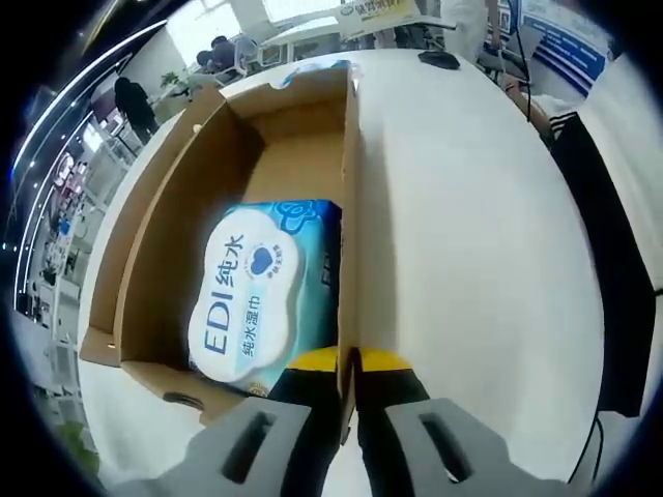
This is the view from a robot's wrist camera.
Operator: Compared with the spot at column 177, row 351, is the spot at column 188, row 174 closer to the camera? Answer yes or no.
Robot: no
Operator: Which is closer to the camera if you compare the spot at column 340, row 201 and the spot at column 317, row 327? Use a full sentence.
Robot: Out of the spot at column 340, row 201 and the spot at column 317, row 327, closest to the camera is the spot at column 317, row 327.
Operator: What's the distance between the spot at column 200, row 303 and the brown cardboard shoe box at column 166, row 223? Measure in inches. Use a full sentence.
Robot: In the real scene, the spot at column 200, row 303 and the brown cardboard shoe box at column 166, row 223 are separated by 3.1 inches, point to point.
Operator: Judging from the image, how far is the spot at column 188, row 174 from the spot at column 172, row 351? Measure in inches. Use a full sentence.
Robot: Measured point to point, the spot at column 188, row 174 and the spot at column 172, row 351 are 6.1 inches apart.
Operator: Tell me how far into the scene the brown cardboard shoe box at column 166, row 223 sits, measured from the camera. Measure in inches. Use a full sentence.
Robot: Measured from the camera, the brown cardboard shoe box at column 166, row 223 is 5.2 inches away.
Operator: depth from camera for the spot at column 172, row 351
Measure in inches. Use a full sentence.
Robot: Relative to the camera, the spot at column 172, row 351 sits at a depth of 4.8 inches.
